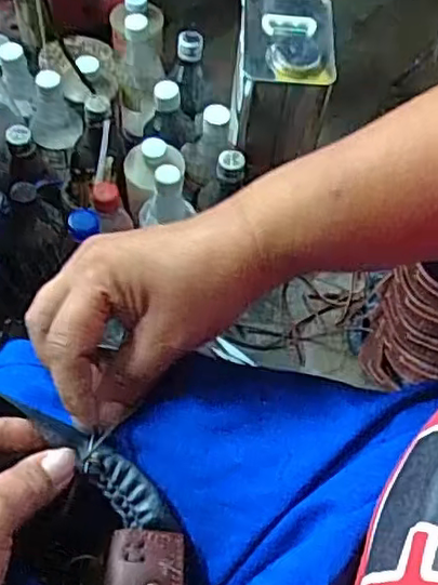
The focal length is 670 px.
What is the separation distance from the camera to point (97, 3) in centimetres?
109.2

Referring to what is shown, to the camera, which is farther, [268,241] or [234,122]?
[234,122]

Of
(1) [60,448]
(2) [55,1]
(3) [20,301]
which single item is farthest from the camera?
(2) [55,1]

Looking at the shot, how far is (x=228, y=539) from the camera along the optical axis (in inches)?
11.74

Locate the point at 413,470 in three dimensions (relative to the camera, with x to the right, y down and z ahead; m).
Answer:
(0.072, 0.067, 0.244)

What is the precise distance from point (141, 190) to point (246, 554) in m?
0.606

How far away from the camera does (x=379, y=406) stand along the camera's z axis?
0.345m

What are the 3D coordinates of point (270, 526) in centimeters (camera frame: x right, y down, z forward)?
(2.4, 10.8, 29.8)

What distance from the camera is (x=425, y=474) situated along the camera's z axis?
23.5cm

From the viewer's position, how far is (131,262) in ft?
0.995

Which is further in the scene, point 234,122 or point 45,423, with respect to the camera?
point 234,122

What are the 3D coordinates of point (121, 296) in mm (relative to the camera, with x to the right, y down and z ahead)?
(-44, 3, 302)

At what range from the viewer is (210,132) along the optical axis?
81.9 cm

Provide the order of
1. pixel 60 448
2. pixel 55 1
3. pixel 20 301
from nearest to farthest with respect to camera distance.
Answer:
pixel 60 448, pixel 20 301, pixel 55 1

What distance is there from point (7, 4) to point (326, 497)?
1048 mm

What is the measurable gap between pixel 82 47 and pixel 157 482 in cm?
86.8

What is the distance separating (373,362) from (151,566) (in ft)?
1.825

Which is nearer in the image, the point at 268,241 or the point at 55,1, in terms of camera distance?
the point at 268,241

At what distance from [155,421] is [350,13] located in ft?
3.600

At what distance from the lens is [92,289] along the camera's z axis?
29.9 centimetres

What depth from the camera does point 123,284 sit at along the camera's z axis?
0.988ft

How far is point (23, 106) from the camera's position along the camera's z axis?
0.870 meters

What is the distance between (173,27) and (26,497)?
110.1cm
